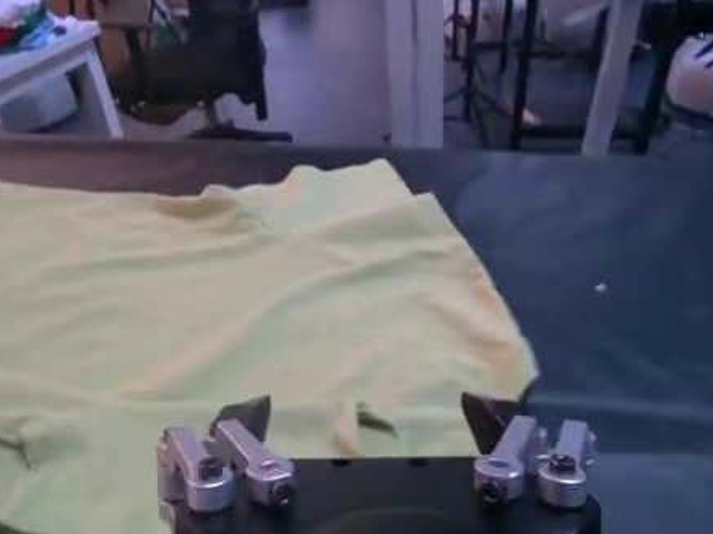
Q1. Which is more close to camera, the surface at <392, 200> or the shirt @ <177, 281>? Return JSON.
A1. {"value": "shirt @ <177, 281>"}

Q2. Which is more close to camera, the surface at <319, 271> or the surface at <145, 193>? Return JSON.
A2. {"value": "surface at <319, 271>"}

Q3. Which is more close to camera, the surface at <418, 81> or the surface at <517, 236>? Return JSON.
A3. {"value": "surface at <517, 236>"}

Q4. distance from camera to the surface at <533, 288>? Measure in cm. Return JSON.
A4. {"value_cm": 37.2}

